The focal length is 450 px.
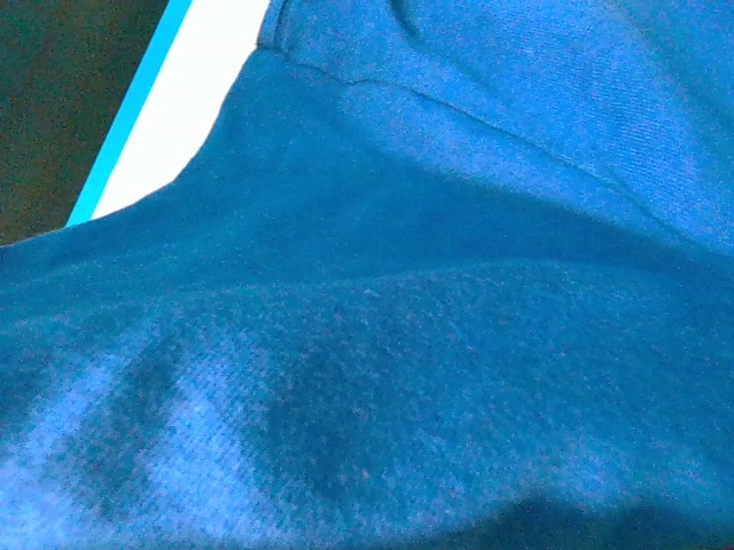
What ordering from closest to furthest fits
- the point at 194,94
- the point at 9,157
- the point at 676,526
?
the point at 676,526 → the point at 194,94 → the point at 9,157

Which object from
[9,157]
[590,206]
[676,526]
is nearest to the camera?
[676,526]

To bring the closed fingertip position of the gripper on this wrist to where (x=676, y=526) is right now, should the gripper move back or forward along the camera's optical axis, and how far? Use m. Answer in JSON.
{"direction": "back", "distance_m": 0.035}

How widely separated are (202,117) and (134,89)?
0.18m

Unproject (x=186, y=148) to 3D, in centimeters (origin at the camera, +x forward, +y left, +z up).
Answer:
(27.9, 11.4, 8.2)

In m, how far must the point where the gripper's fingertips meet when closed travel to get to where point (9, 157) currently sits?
0.44

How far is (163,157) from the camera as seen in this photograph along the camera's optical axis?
298mm

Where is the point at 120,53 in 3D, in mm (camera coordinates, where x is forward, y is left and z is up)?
(406, 226, 207)

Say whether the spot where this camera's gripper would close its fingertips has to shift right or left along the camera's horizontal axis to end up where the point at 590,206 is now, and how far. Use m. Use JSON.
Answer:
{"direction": "right", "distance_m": 0.049}

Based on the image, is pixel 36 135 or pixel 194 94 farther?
pixel 36 135

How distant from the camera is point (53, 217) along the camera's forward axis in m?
0.41

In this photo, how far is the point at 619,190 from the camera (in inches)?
3.91

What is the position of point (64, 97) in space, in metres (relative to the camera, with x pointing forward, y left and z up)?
(0.388, 0.266, 0.159)

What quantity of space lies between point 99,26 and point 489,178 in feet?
1.41

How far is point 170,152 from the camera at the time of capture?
0.961 ft

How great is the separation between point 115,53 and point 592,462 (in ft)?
1.60

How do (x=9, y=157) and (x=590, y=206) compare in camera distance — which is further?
(x=9, y=157)

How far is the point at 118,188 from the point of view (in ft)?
1.09

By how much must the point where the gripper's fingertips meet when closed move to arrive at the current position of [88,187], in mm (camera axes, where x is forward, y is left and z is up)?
(308, 254, 118)

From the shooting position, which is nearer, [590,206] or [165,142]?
[590,206]

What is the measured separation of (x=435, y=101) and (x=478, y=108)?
0.046 feet

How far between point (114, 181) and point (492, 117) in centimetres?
32.5

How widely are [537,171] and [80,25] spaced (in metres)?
0.44

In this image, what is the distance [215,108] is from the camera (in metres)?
0.27

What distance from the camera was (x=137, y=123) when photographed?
0.35 metres

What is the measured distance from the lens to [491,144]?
0.12 m

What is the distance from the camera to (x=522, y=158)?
111 mm
